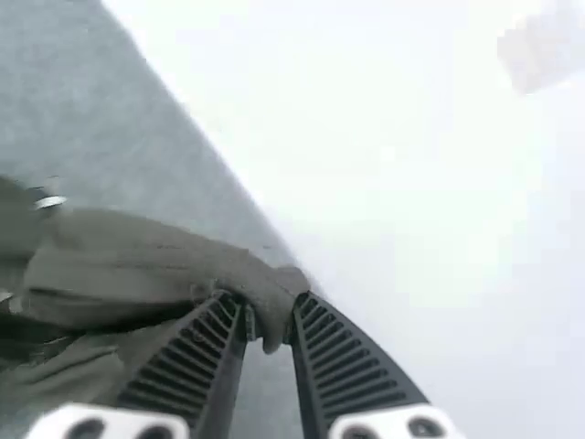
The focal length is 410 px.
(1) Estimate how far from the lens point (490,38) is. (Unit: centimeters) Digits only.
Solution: 35.0
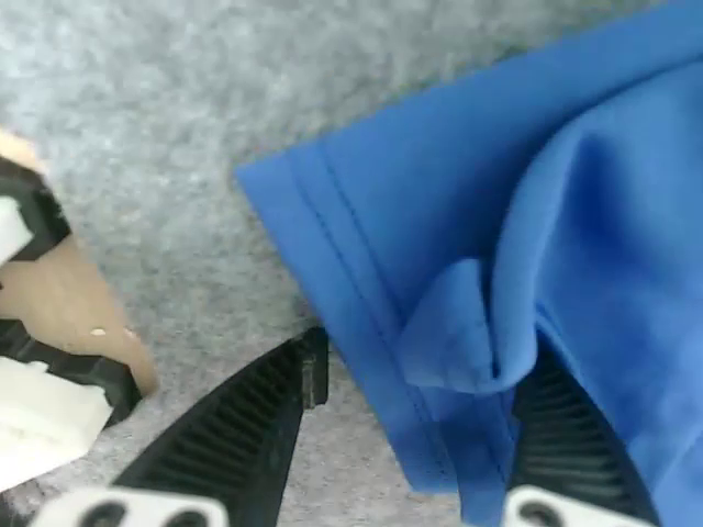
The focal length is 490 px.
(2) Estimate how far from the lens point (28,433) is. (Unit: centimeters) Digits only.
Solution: 12.2
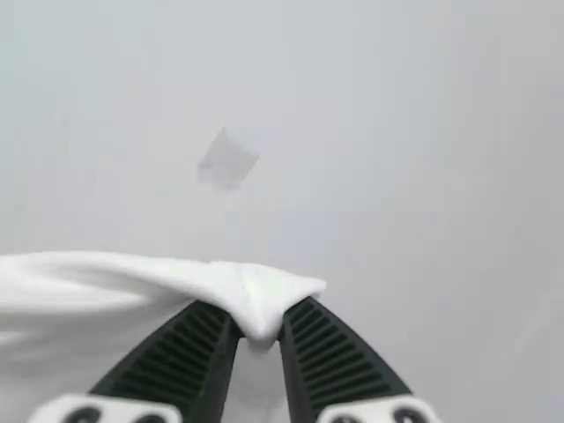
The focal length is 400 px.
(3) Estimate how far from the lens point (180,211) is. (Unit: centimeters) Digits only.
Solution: 49.8
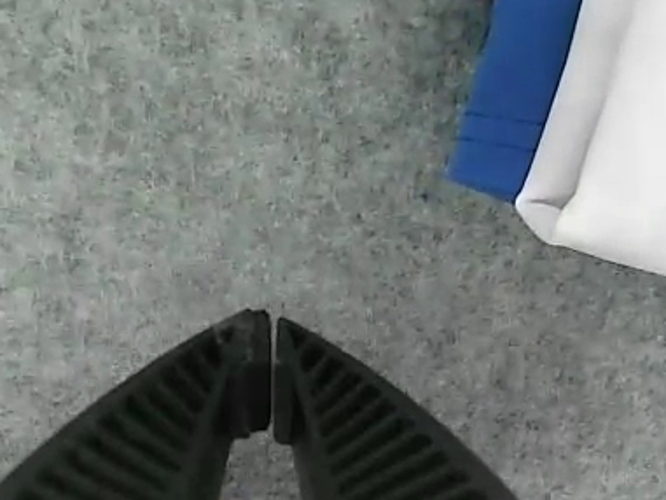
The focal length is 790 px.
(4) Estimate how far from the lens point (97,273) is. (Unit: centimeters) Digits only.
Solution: 22.8
